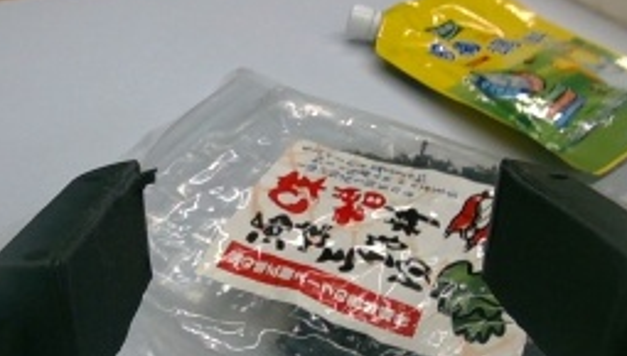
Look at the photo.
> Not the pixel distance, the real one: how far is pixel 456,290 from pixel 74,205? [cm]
14.6 cm
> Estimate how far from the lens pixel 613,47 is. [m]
0.415 m
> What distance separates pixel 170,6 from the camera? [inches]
15.9 in
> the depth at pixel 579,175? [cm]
29.3 cm
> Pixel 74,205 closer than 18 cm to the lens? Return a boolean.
true
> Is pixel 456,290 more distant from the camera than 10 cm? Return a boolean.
true
